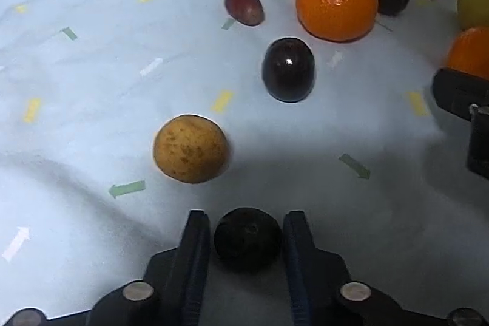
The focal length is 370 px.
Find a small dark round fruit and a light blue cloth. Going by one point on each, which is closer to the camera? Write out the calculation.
Small dark round fruit: at (248, 235), depth ≈ 11.4 cm
Light blue cloth: at (36, 99), depth ≈ 16.9 cm
Compare the depths: 11.4 < 16.9
Closer to the camera: small dark round fruit
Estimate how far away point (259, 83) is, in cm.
17.8
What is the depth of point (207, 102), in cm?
16.9
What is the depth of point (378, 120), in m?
0.16
